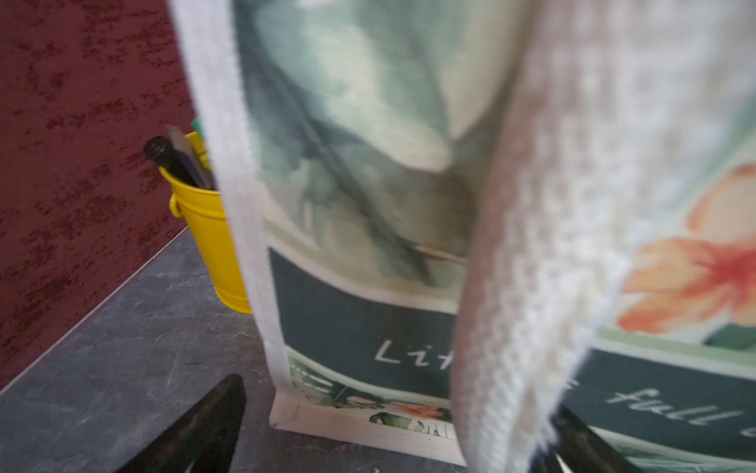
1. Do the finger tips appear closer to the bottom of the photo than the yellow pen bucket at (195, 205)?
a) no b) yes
b
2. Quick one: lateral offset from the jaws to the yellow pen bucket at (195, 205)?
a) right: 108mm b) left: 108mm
b
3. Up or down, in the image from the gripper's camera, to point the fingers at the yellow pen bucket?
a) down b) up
b
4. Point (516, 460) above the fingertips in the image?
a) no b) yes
a
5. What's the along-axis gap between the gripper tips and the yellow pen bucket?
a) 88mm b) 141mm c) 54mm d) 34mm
a
